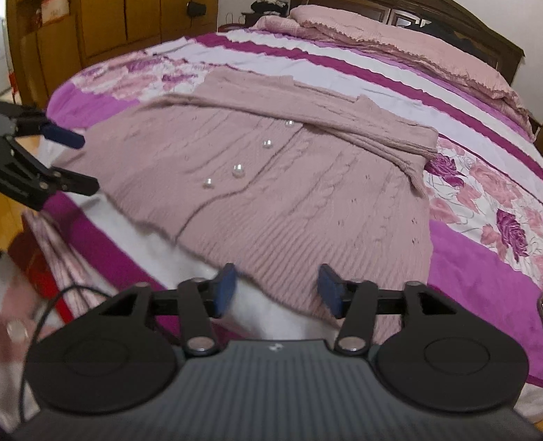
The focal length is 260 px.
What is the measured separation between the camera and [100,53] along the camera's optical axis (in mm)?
1436

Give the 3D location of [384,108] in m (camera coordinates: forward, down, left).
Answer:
(0.472, -0.234, -0.238)

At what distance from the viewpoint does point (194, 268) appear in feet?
0.60

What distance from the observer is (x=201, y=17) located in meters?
2.05

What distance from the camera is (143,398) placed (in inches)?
1.46

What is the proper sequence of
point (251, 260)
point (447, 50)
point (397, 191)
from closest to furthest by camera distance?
point (251, 260)
point (397, 191)
point (447, 50)

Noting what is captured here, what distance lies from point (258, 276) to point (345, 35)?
1.30 meters

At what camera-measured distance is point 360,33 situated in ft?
3.27

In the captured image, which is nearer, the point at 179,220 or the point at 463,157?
the point at 179,220

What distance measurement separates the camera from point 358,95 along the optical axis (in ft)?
1.65

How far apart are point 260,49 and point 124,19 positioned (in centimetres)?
175.2

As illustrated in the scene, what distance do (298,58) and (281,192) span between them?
2.120 feet

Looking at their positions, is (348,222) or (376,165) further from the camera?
(376,165)

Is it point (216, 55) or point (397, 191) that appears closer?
point (397, 191)

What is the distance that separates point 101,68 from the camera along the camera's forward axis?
1.893ft

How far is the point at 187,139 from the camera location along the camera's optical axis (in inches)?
12.53

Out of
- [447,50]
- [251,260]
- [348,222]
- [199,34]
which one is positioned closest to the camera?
[251,260]

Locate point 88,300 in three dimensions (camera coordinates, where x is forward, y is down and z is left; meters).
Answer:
(0.158, 0.065, 0.143)

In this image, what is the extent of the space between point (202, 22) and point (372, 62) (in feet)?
7.51

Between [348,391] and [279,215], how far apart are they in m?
0.19

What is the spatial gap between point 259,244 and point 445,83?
124.5 cm

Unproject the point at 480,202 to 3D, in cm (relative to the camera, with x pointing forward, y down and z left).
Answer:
(29.6, -2.3, -31.6)

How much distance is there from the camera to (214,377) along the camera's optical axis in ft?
0.15
